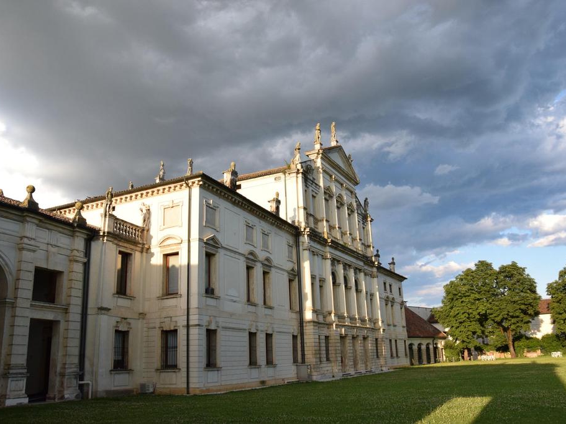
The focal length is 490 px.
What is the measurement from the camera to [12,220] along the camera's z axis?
20207 millimetres

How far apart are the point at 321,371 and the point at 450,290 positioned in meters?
40.8

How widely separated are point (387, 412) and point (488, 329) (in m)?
60.0

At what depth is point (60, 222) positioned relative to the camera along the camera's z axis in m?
22.3

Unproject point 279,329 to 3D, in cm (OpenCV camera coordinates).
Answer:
(-25, 792, 3288)

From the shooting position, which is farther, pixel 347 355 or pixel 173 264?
pixel 347 355

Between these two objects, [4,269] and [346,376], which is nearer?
[4,269]

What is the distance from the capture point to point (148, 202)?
93.5ft

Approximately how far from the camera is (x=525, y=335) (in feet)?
238

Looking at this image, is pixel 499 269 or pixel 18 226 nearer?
pixel 18 226

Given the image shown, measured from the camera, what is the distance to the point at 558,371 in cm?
2938

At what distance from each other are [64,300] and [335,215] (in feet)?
87.4

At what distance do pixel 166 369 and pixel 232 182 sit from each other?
12.5 meters

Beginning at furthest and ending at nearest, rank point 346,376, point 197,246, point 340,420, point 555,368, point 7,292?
1. point 346,376
2. point 555,368
3. point 197,246
4. point 7,292
5. point 340,420

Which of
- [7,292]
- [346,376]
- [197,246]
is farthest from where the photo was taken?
[346,376]

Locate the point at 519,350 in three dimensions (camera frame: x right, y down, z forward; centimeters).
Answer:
(3358, 1971, 6914)

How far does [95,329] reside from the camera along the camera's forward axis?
2312cm

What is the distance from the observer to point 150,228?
2778cm

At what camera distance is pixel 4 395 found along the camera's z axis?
60.7ft

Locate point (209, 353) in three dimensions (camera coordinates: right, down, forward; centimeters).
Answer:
(-388, 751, 2608)

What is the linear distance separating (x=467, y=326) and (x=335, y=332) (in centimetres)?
3536

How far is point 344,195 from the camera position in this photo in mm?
46899

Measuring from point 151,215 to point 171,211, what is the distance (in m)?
1.39
